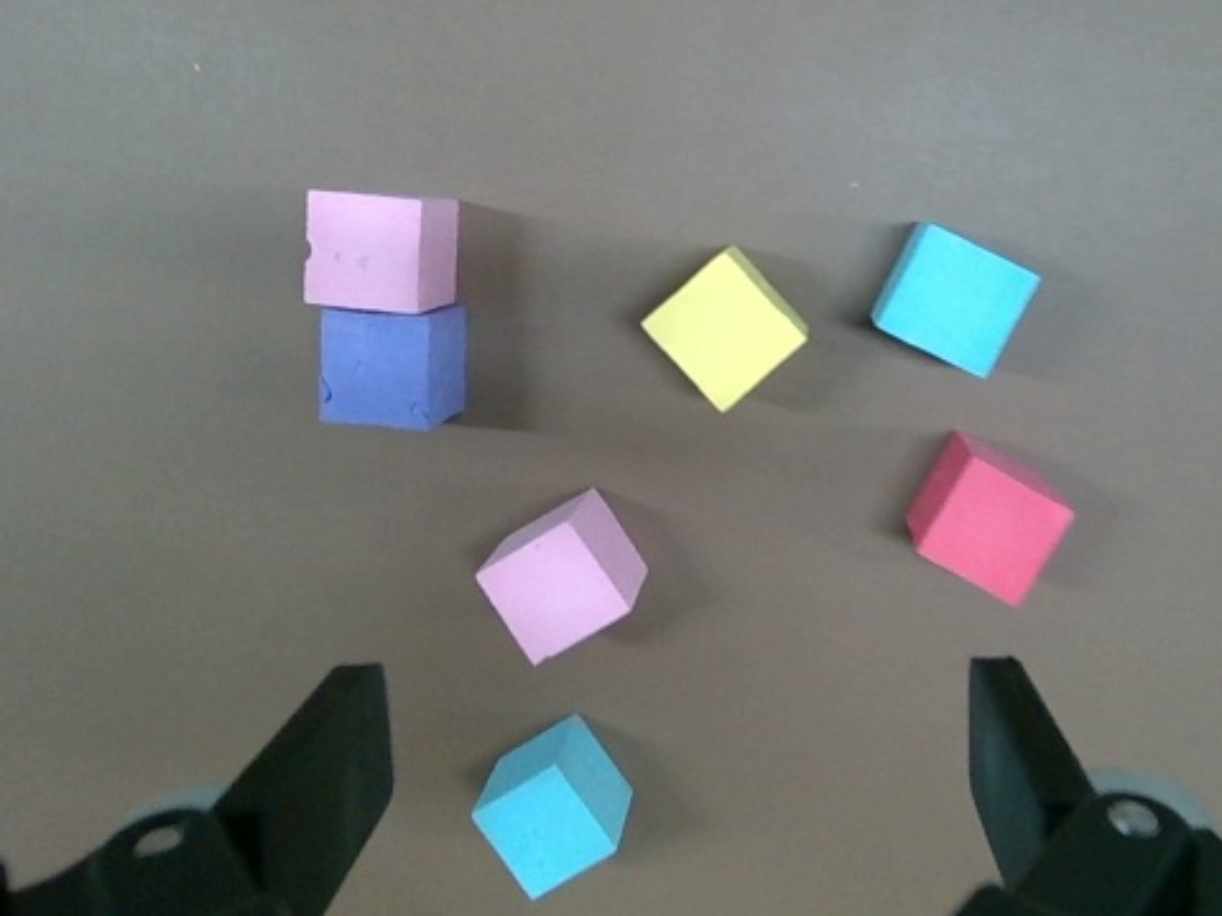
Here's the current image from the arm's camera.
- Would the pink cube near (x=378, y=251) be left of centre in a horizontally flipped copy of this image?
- No
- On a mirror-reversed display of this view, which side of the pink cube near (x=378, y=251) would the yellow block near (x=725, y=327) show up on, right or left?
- Left
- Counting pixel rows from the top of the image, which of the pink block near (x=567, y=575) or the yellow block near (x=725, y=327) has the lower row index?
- The yellow block
